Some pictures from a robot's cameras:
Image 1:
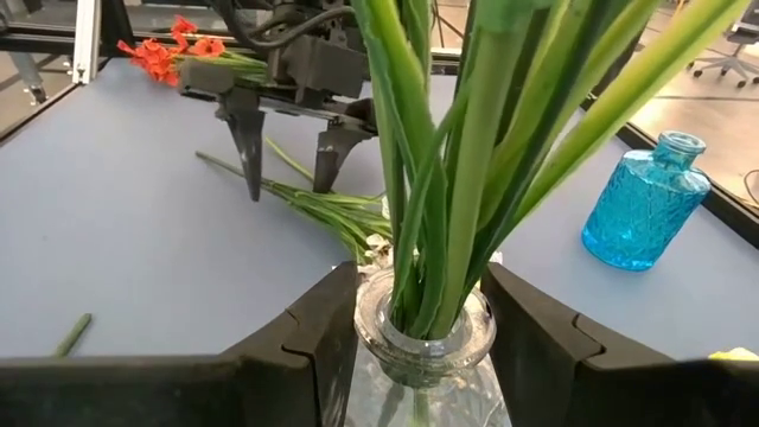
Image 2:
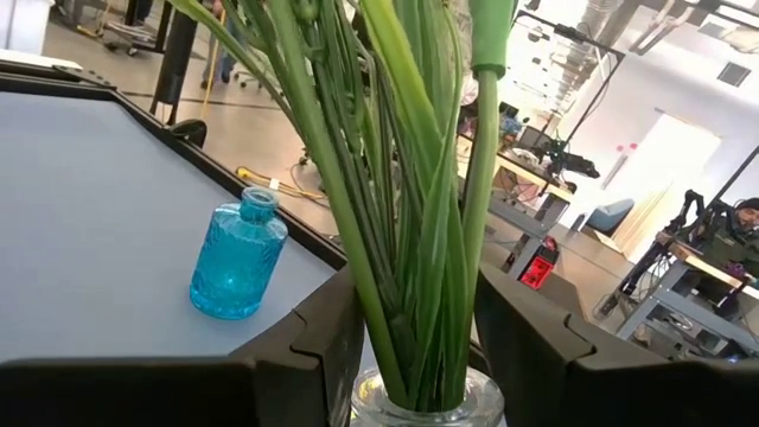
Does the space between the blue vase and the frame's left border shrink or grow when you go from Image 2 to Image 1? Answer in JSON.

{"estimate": "grow"}

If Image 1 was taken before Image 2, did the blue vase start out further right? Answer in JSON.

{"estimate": "yes"}

